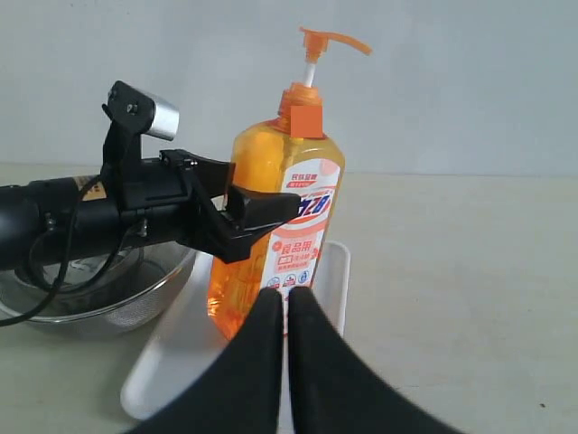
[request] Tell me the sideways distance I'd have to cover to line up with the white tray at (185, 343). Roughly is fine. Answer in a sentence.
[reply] Measured left/right from the fingertips, the white tray sits 4 inches to the left.
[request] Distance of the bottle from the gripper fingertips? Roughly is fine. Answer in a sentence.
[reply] Measured at the fingertips, my distance to the bottle is 9 inches.
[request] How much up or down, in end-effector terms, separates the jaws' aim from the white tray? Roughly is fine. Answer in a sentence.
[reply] In the eye-in-hand camera, the up/down gap between the gripper's aim and the white tray is 9 inches down.
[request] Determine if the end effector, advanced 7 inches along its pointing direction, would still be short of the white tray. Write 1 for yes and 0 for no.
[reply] 1
